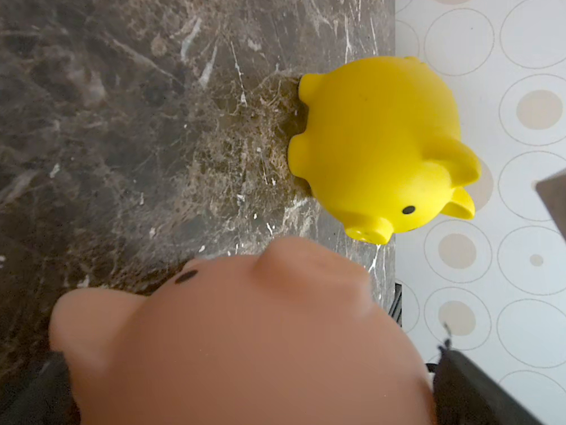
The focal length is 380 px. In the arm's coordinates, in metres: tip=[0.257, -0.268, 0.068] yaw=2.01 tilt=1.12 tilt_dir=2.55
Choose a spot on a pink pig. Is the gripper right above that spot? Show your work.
Pink pig: pixel (250, 381)
Going straight down, the gripper lands at: (248, 372)
Offset right in the image: about -0.015 m
Offset up in the image: about 0.007 m (as if seen from straight overhead; perspective puts the point's pixel below the landing spot)
Image right, in the arm's axes = (cos(yaw), sin(yaw)) = (cos(2.01), sin(2.01)) = (-0.425, 0.905)
Image up, in the arm's axes = (-sin(yaw), cos(yaw)) = (-0.905, -0.425)
Move = offset right * image right + offset up * image up = -0.015 * (-0.425, 0.905) + 0.007 * (-0.905, -0.425) = (0.000, -0.017) m
Target = tip + move = (0.257, -0.268) + (0.000, -0.017) = (0.257, -0.285) m
Length of the move = sqrt(0.000^2 + (-0.017)^2) = 0.017 m
Lined up (within 0.02 m)? 0.017 < 0.02, so yes
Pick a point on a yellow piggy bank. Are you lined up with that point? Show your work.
Yellow piggy bank: pixel (386, 163)
Going straight down, the gripper lands at: (248, 372)
Offset right in the image: about 0.146 m
Offset up in the image: about 0.049 m
Image right, in the arm's axes = (cos(yaw), sin(yaw)) = (cos(2.01), sin(2.01)) = (-0.425, 0.905)
Image up, in the arm's axes = (-sin(yaw), cos(yaw)) = (-0.905, -0.425)
Move = offset right * image right + offset up * image up = 0.146 * (-0.425, 0.905) + 0.049 * (-0.905, -0.425) = (-0.106, 0.111) m
Target = tip + move = (0.257, -0.268) + (-0.106, 0.111) = (0.151, -0.157) m
Length of the move = sqrt((-0.106)^2 + 0.111^2) = 0.153 m
Lined up (within 0.02 m)? 0.153 >= 0.02, so no
